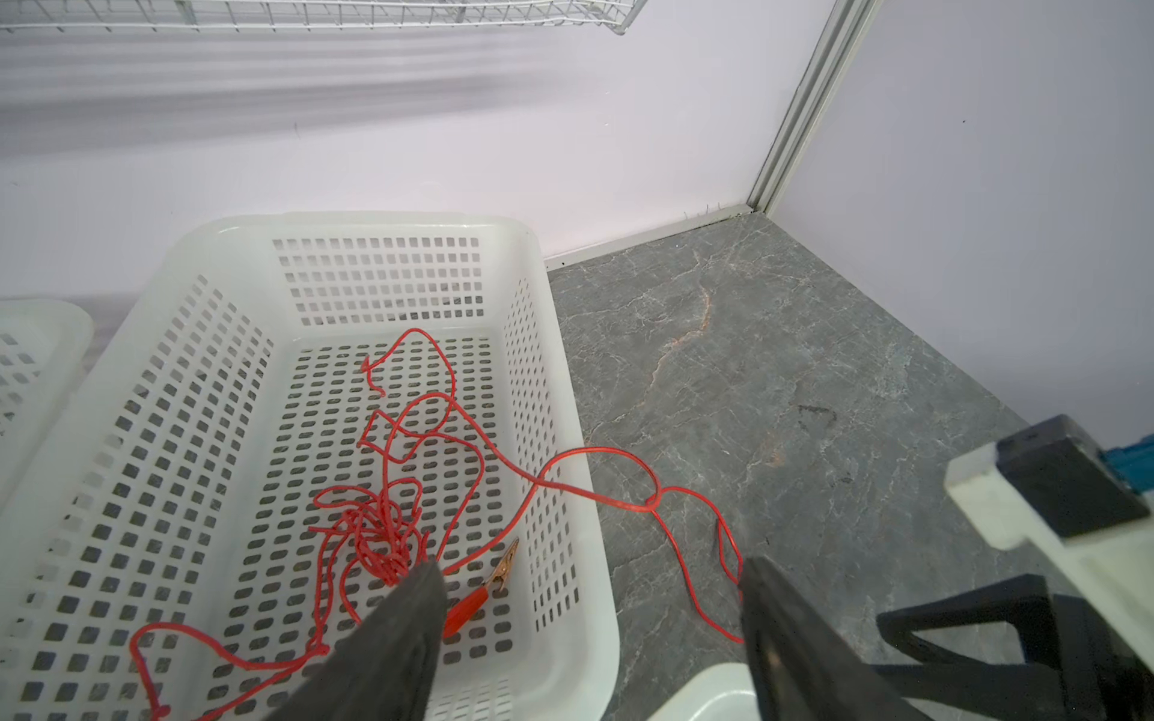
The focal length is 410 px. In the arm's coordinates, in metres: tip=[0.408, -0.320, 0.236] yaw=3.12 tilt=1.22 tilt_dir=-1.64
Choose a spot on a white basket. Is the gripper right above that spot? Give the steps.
White basket: pixel (158, 514)
Where the gripper would land: (544, 676)
Error right in the picture ≈ -0.228 m
Error up in the picture ≈ 0.073 m
Picture right, in the arm's axes = (cos(yaw), sin(yaw)) = (cos(3.12), sin(3.12)) = (-1.000, 0.022)
Picture up, in the arm's axes = (-sin(yaw), cos(yaw)) = (-0.022, -1.000)
Move = error right × picture right + error up × picture up = -0.228 × (-1.000, 0.022) + 0.073 × (-0.022, -1.000) = (0.226, -0.078) m
New position = tip + move = (0.408, -0.320) + (0.226, -0.078) = (0.634, -0.398) m
Distance to move = √(0.226² + (-0.078)²) = 0.239 m
Lined up (within 0.02 m)? 0.239 ≥ 0.02, so no
